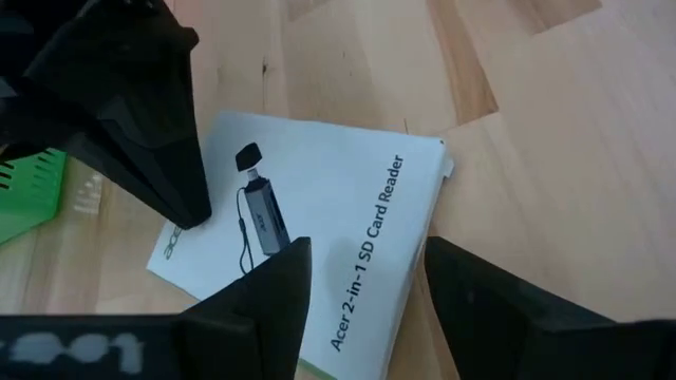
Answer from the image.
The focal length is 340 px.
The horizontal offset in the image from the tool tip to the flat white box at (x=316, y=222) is 19 millimetres left.
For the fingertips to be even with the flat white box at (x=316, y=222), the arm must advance 19 millimetres.
